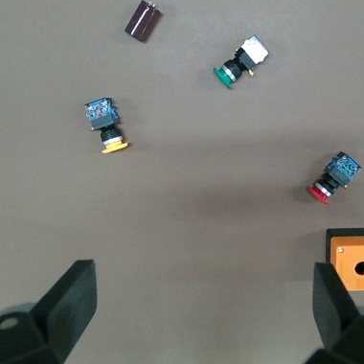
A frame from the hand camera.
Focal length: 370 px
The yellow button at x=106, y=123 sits 42 cm from the gripper's fingertips.
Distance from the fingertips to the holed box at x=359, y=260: 43 cm.
